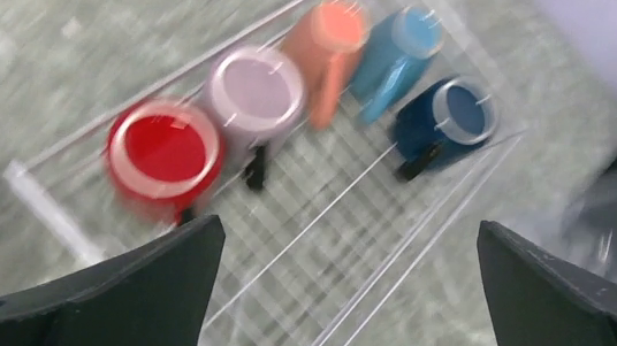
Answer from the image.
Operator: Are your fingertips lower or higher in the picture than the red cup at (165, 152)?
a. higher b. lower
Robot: b.
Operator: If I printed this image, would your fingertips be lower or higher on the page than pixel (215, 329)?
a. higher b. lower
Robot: a.
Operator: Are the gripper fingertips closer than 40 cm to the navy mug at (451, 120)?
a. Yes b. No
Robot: a.
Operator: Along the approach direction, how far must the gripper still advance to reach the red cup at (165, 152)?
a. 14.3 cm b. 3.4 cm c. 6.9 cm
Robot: a.
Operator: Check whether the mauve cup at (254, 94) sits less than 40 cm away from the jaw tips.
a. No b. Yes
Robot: b.
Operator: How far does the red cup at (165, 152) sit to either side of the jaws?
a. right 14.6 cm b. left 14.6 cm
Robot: b.
